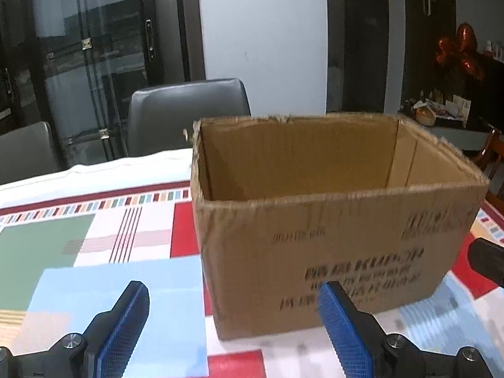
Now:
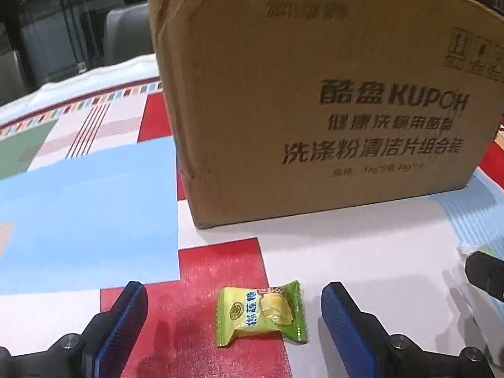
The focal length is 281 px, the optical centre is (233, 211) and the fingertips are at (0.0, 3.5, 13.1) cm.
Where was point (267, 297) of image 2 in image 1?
out of view
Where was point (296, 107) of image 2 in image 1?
[289, 282]
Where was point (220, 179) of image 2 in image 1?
[238, 316]
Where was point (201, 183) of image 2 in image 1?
[226, 319]
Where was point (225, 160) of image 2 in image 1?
[242, 308]
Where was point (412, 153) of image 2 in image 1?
[376, 291]
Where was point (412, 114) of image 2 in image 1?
[373, 272]
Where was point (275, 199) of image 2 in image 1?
[275, 324]
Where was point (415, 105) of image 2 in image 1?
[376, 266]
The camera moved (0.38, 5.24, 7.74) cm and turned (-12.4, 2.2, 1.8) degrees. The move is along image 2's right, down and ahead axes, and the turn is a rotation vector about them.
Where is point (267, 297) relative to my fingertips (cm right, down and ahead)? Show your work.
In image 1: out of view, so can't triangulate
Depth ≈ 12.9 cm
Right of the camera ≈ 1.6 cm
Down from the camera ≈ 4.1 cm
Offset = (right, down, depth) - fingertips = (1.6, 4.1, 12.9) - (0.0, 3.5, 13.1) = (1.6, 0.6, -0.2) cm
Between the fingers? yes
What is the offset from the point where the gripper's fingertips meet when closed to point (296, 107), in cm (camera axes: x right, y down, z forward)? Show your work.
In image 1: (289, 282)
Lens distortion: too large to triangulate
Depth ≈ 11.6 cm
Right of the camera ≈ 2.8 cm
Down from the camera ≈ -4.6 cm
Offset = (right, down, depth) - fingertips = (2.8, -4.6, 11.6) - (0.0, 3.5, 13.1) = (2.8, -8.1, -1.5) cm
Between the fingers? no
